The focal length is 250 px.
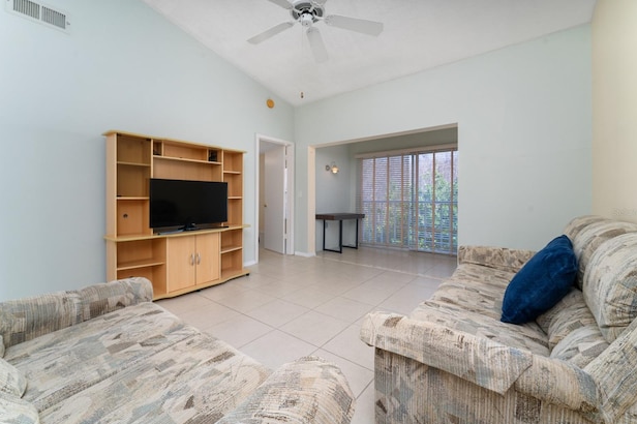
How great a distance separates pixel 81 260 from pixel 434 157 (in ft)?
19.7

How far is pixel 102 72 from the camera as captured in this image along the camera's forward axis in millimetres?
2832

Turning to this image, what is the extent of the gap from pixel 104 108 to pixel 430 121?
405 centimetres

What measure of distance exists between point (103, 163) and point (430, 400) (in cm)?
365

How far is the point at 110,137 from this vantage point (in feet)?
9.07

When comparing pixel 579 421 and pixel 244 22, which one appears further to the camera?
pixel 244 22

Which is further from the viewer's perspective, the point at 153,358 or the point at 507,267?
the point at 507,267

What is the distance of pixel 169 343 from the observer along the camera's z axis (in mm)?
1221

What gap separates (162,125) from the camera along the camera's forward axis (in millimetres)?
3343

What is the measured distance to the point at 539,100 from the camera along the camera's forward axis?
2852 millimetres

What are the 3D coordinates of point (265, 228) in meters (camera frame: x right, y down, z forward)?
(-1.24, 0.37, 5.91)

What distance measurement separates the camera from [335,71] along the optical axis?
3910 millimetres

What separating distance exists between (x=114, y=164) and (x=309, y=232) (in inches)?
131

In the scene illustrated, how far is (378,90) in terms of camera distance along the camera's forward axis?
160 inches

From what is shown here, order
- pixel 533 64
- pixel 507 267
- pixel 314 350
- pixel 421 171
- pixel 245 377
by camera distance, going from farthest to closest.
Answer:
pixel 421 171 > pixel 533 64 > pixel 507 267 > pixel 314 350 > pixel 245 377

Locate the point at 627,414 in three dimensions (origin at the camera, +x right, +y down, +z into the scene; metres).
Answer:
(0.82, 0.54, 0.67)

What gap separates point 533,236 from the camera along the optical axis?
2.95 meters

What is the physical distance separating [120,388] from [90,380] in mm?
155

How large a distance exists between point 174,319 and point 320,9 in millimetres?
2713

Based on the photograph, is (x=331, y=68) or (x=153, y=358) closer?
(x=153, y=358)

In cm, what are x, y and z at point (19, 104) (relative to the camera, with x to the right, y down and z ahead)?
(-278, -99, 236)

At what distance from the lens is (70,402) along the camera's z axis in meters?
0.87

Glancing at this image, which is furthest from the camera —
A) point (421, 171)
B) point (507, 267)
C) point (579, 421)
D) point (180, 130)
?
point (421, 171)
